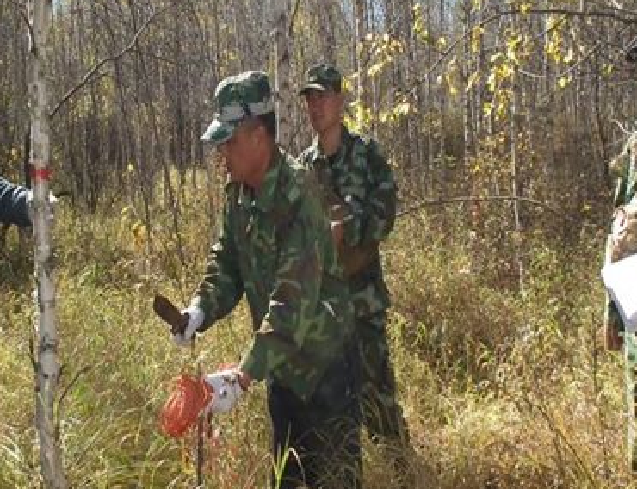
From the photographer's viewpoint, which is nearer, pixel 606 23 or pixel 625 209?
pixel 625 209

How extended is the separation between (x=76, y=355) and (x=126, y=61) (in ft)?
21.8

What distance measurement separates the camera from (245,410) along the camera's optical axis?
340cm

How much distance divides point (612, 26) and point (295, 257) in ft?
13.3

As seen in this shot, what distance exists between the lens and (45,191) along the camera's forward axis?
2.18 metres

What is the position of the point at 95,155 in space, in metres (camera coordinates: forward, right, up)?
(11.45, -3.32, 1.31)

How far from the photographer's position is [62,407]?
3.33 m

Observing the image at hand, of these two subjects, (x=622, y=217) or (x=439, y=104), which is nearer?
(x=622, y=217)

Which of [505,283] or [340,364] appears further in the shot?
[505,283]

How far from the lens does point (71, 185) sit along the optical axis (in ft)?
36.0

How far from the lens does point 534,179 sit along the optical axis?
25.2 ft

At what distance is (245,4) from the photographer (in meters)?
9.61

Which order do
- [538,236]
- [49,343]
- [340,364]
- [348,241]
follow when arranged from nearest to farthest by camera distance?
[49,343] < [340,364] < [348,241] < [538,236]

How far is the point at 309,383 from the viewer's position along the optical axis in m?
2.52

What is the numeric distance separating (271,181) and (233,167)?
125mm

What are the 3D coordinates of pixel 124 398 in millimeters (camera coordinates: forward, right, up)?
(3575, -868, -677)

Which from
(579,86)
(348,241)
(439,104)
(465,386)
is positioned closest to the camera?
(348,241)

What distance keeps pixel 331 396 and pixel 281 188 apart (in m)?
0.70

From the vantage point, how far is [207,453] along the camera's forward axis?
2.77 m

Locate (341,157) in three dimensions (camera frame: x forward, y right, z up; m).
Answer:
(3.53, 0.10, 0.39)

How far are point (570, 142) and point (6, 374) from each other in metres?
7.61

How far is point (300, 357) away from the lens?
2.44 m

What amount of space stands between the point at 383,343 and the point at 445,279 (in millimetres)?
2398
